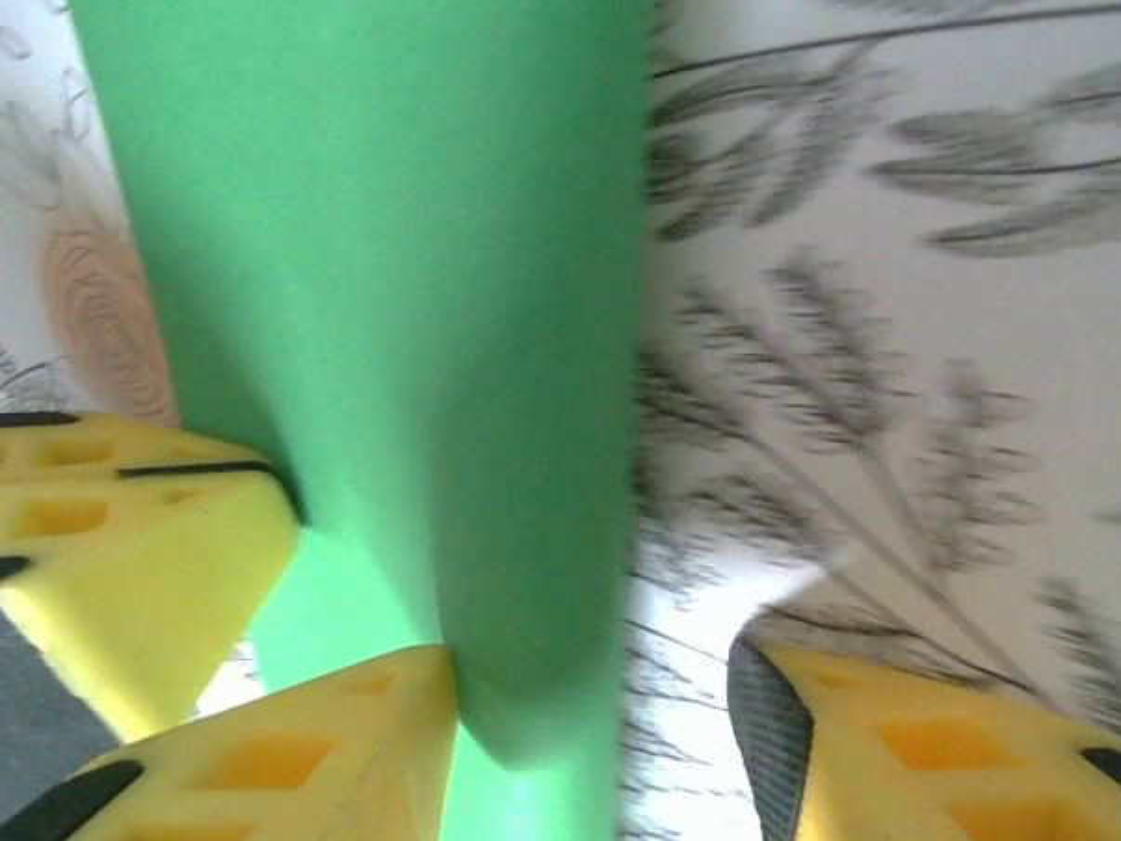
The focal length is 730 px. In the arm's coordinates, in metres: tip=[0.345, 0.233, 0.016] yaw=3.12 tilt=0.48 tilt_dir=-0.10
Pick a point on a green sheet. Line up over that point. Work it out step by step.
Green sheet: at (378, 151)
Spot straight below the gripper: (630, 643)
Offset right in the image: about -0.030 m
Offset up in the image: about 0.063 m
Image right, in the arm's axes = (cos(yaw), sin(yaw)) = (cos(3.12), sin(3.12)) = (-1.000, 0.022)
Image up, in the arm's axes = (-sin(yaw), cos(yaw)) = (-0.022, -1.000)
Move = offset right * image right + offset up * image up = -0.030 * (-1.000, 0.022) + 0.063 * (-0.022, -1.000) = (0.029, -0.064) m
Target = tip + move = (0.345, 0.233) + (0.029, -0.064) = (0.374, 0.169) m
Distance to move = sqrt(0.029^2 + (-0.064)^2) = 0.070 m
Lined up before the move (within 0.02 m)? 0.070 >= 0.02, so no
